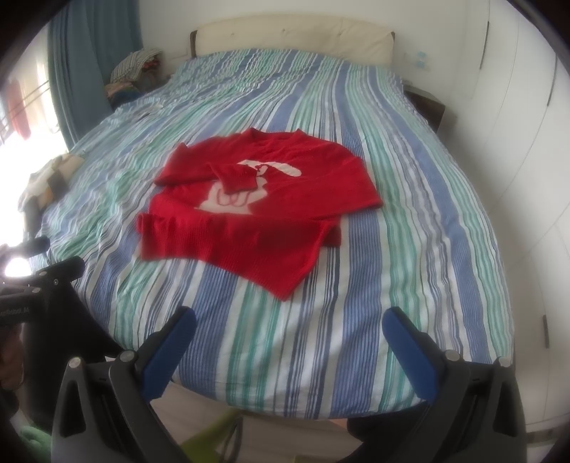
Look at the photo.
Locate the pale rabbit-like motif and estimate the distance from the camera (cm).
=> (x=234, y=192), 39.0 cm
